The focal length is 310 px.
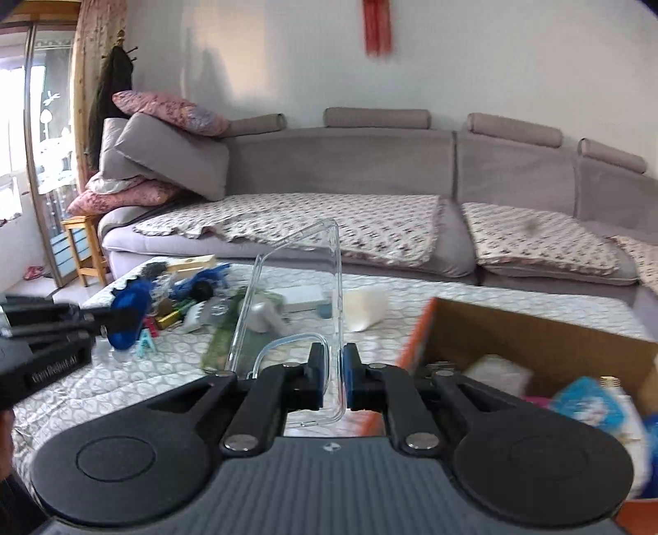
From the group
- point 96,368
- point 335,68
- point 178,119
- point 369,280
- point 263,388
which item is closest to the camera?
point 263,388

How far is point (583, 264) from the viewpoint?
2.291ft

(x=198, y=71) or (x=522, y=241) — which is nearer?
(x=522, y=241)

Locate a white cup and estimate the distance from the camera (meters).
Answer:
(366, 309), 0.373 meters

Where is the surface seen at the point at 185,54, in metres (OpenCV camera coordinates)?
(-0.939, -1.431, 1.359)

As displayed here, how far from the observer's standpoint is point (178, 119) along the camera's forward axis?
3.682 ft

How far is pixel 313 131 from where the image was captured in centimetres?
139.0

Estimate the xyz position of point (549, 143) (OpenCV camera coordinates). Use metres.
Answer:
(1.058, -0.687, 1.120)

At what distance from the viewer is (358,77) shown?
50.51 inches

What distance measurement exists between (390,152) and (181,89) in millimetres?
1385

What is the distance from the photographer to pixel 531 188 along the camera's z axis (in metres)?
1.21

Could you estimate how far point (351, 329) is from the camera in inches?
15.38

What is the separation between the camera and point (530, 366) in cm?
24.6

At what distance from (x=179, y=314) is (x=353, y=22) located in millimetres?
1583

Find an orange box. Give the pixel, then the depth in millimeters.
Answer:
(538, 342), 235 millimeters

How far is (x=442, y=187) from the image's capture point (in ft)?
4.34

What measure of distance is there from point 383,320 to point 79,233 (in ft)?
5.96

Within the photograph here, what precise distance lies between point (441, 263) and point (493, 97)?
1.04 m

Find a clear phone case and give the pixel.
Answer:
[296,296]

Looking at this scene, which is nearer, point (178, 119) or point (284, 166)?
point (178, 119)
